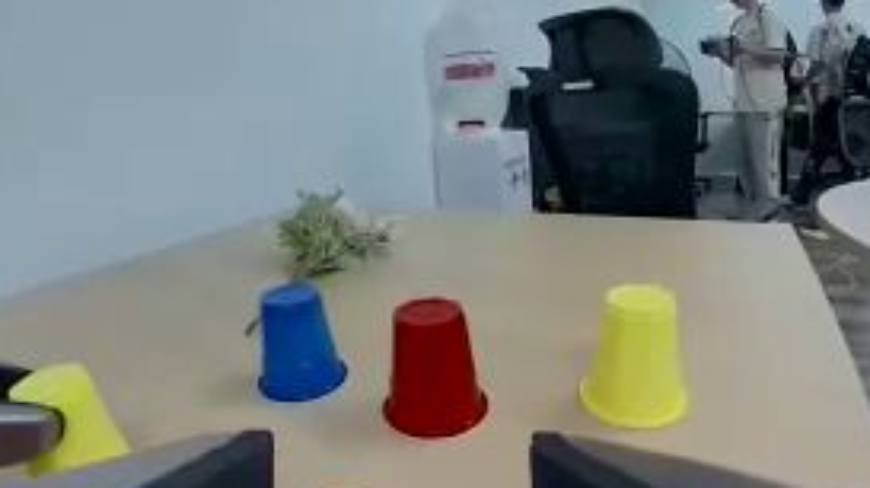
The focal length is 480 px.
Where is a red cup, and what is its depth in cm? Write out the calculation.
Location: (435, 387)
Edges: (393, 366), (473, 366)
Size in the image = 473 - 393 = 80 px
Physical size ≈ 5.1 cm
Distance = focal length × physical size / size in the image = 480 × 5.1 / 80 = 30.6 cm
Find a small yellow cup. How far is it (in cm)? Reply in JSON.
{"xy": [632, 387], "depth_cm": 27.6}
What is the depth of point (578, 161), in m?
1.24
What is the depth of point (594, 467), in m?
0.08
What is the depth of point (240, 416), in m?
0.33
